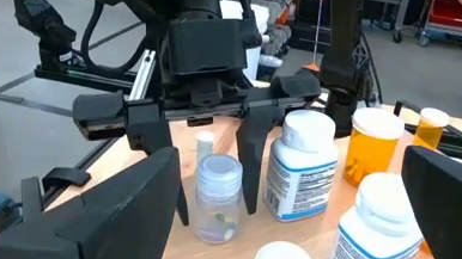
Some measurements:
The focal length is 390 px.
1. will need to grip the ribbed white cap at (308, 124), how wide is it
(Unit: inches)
About 1.5 inches.
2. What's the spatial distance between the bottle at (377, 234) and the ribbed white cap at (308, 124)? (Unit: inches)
approx 3.8 inches
